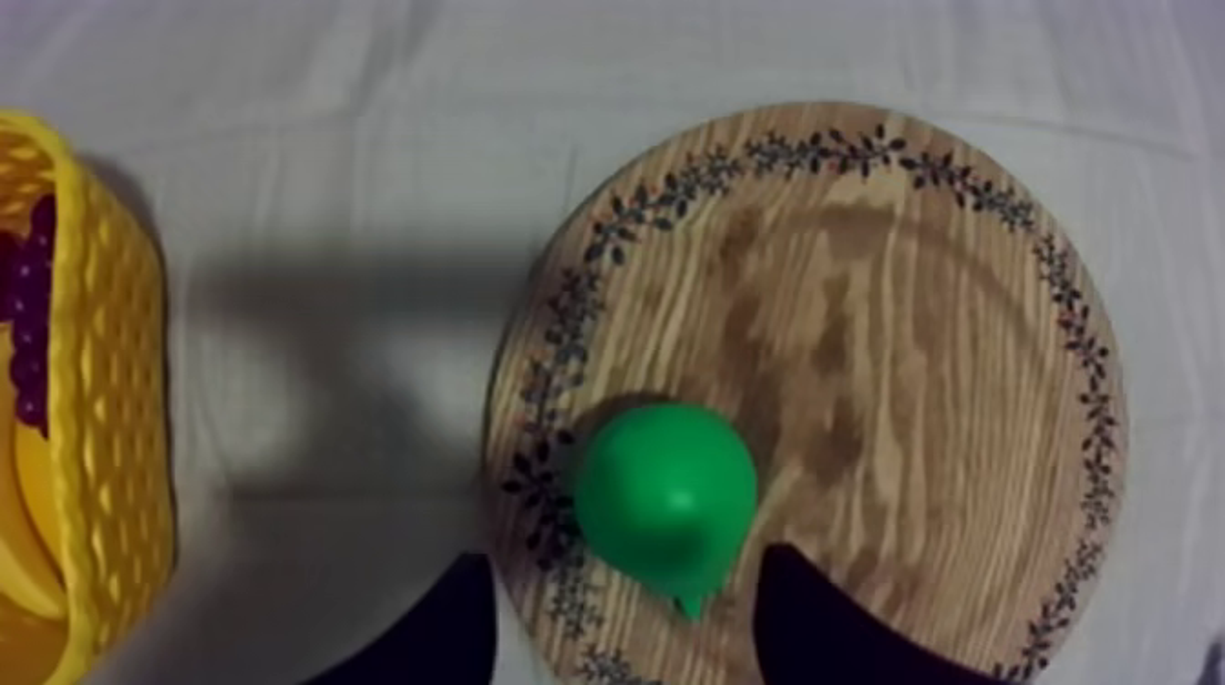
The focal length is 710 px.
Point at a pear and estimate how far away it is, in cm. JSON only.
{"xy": [666, 487], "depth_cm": 25.6}
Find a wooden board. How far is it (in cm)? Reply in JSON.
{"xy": [910, 365], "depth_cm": 30.4}
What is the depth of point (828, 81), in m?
0.32
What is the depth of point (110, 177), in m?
0.29
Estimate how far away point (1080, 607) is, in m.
0.29
